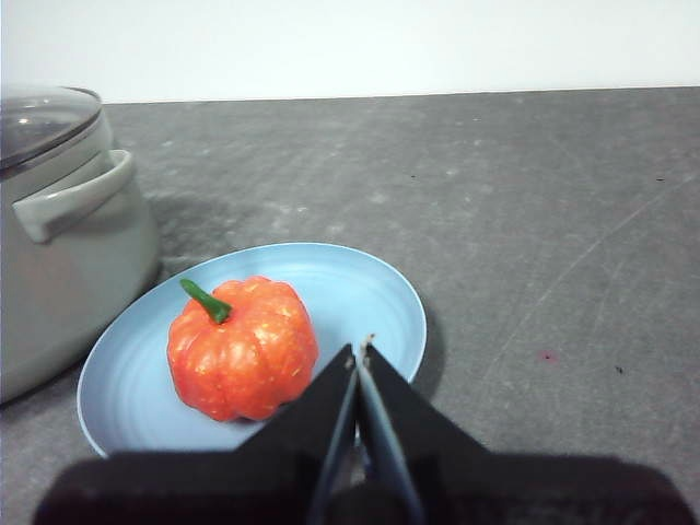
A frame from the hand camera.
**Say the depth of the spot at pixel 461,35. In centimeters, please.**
69.4 centimeters

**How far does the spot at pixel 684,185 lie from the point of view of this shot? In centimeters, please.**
42.8 centimeters

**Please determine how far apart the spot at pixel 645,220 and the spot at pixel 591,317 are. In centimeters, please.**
13.3 centimeters

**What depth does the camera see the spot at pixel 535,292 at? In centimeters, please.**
33.4 centimeters

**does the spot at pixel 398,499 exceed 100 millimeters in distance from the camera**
No

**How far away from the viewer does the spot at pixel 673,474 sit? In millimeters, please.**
220 millimeters

